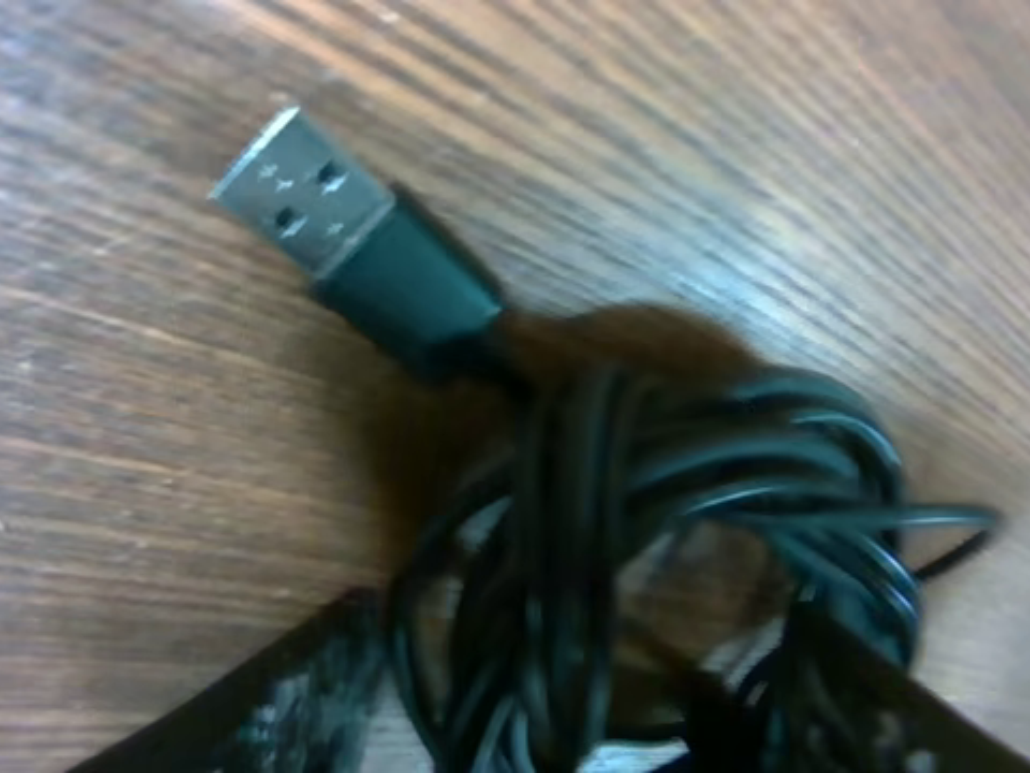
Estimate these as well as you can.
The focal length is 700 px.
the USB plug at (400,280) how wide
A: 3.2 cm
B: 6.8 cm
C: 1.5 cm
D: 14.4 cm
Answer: C
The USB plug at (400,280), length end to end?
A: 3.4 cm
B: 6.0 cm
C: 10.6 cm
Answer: A
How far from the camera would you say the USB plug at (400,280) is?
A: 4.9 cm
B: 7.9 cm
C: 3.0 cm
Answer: B
